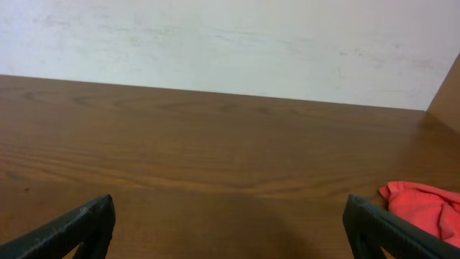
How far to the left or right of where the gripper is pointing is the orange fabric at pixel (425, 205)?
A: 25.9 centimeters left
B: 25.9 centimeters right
B
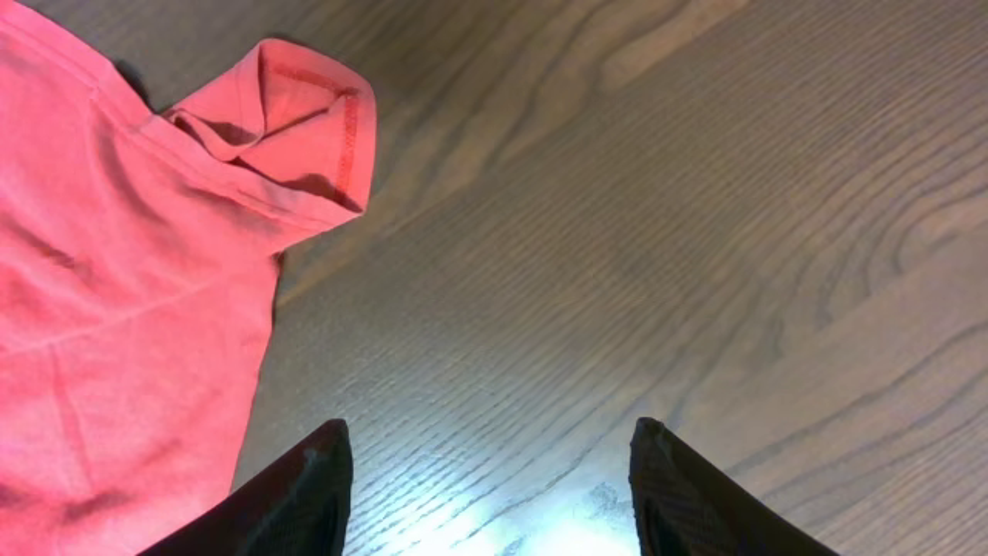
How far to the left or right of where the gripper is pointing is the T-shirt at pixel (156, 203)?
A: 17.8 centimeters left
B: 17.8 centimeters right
A
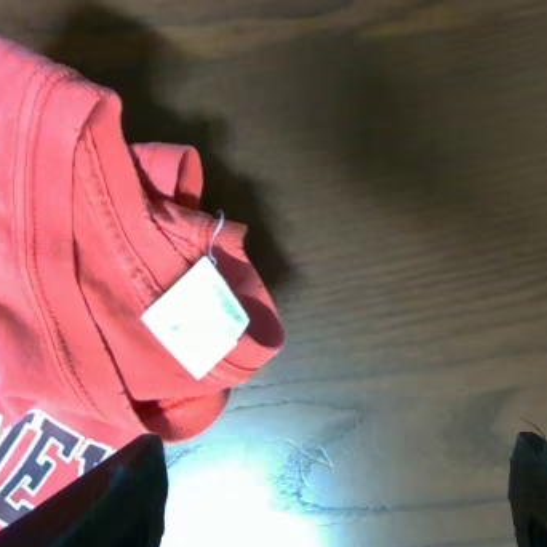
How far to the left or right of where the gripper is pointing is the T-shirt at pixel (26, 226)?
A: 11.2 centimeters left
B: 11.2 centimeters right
A
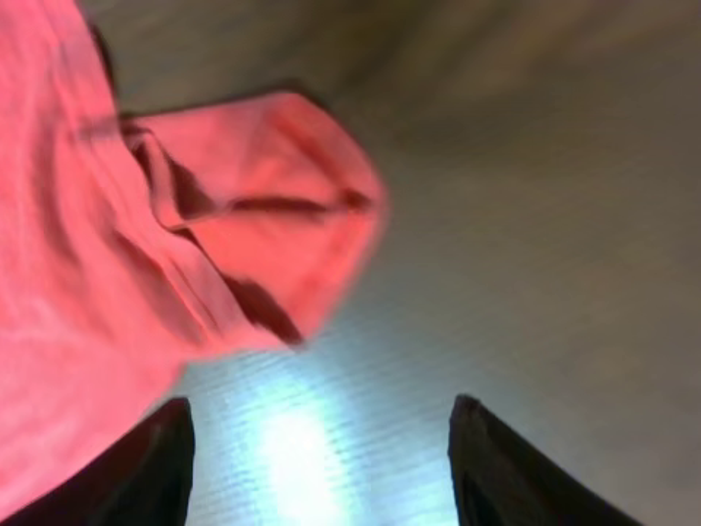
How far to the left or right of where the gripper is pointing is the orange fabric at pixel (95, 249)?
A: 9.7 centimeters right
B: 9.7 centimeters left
B
